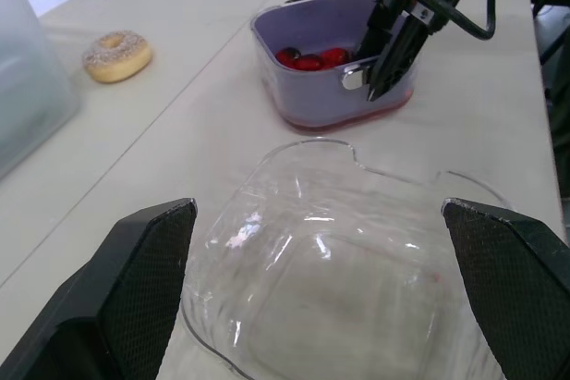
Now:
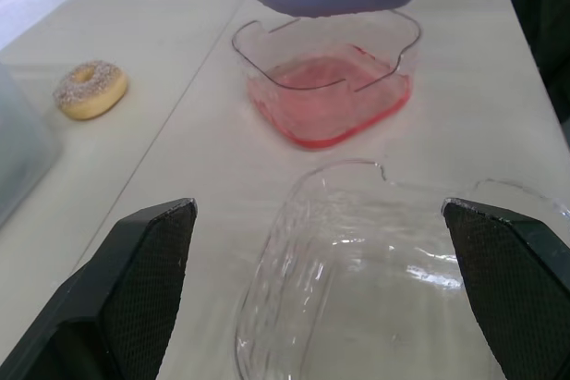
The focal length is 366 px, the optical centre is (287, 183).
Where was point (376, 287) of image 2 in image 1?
[337, 263]
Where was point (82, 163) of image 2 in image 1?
[97, 120]
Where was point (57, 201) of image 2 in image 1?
[68, 150]
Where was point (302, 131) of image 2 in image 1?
[298, 114]
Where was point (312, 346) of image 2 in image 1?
[266, 306]
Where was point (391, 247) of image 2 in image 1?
[360, 230]
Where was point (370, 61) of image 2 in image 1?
hidden
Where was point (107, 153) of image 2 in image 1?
[120, 114]
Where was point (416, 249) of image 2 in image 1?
[383, 235]
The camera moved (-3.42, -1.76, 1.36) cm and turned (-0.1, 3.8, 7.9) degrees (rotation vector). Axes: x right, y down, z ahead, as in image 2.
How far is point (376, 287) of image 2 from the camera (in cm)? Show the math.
Same point in image 1: (337, 263)
Lens distortion: small
Without the rotation = (337, 263) rotated by (0.1, -3.8, -7.9) degrees = (323, 256)
Parallax in x = 323 - 376 = -53 px
Pixels from centre = 323 - 287 = 36 px
Depth = (focal length * move right - pixels from centre * move ahead) / parallax = (366 * (-3.42) - 36 * 1.36) / (-53) = (-1251.72 - 48.96) / (-53) = -1300.68 / (-53) = 24.5 cm
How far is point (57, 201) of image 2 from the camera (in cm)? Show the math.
Same point in image 1: (68, 150)
Lens distortion: small
Without the rotation = (68, 150) rotated by (0.1, -3.8, -7.9) degrees = (31, 181)
Parallax in x = 31 - 57 = -26 px
Pixels from centre = 31 - 287 = -256 px
Depth = (focal length * move right - pixels from centre * move ahead) / parallax = (366 * (-3.42) - (-256) * 1.36) / (-26) = (-1251.72 - (-348.16)) / (-26) = -903.56 / (-26) = 34.8 cm
